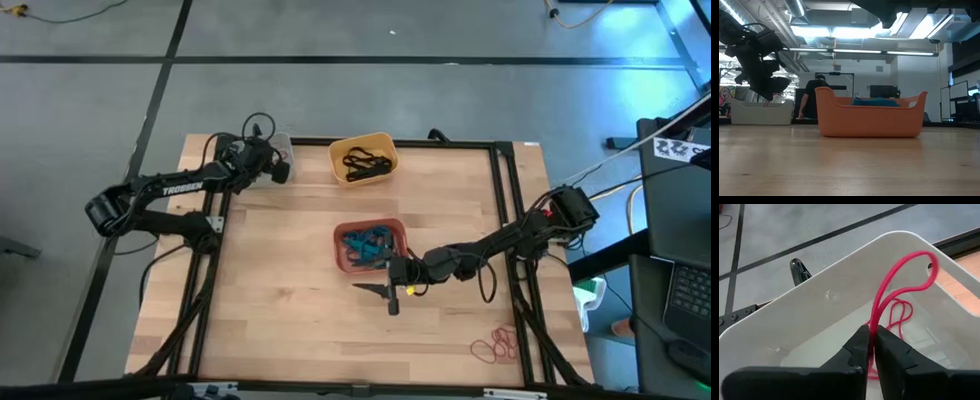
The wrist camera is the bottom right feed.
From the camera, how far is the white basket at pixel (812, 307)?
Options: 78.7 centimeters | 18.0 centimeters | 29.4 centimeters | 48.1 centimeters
18.0 centimeters
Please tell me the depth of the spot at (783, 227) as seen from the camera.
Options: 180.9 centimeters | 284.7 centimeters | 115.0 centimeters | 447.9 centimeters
180.9 centimeters
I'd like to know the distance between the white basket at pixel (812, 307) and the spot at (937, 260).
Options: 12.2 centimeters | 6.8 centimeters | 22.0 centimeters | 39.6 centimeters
12.2 centimeters
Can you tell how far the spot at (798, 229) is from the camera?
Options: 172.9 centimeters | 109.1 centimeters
172.9 centimeters
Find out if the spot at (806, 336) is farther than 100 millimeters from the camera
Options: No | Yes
Yes
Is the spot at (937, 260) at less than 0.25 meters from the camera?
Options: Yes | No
Yes
